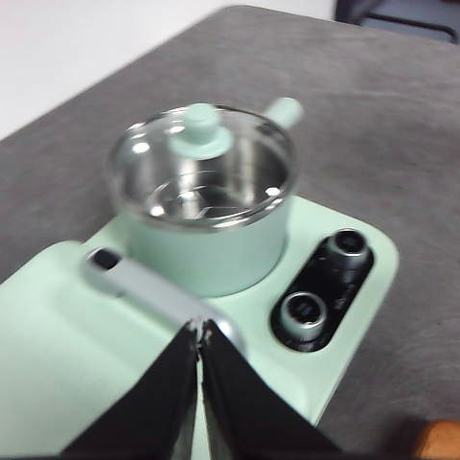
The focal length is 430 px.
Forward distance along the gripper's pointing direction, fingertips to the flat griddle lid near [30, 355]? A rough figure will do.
14 centimetres
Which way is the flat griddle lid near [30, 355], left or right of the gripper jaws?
left
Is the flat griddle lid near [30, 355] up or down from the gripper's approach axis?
down
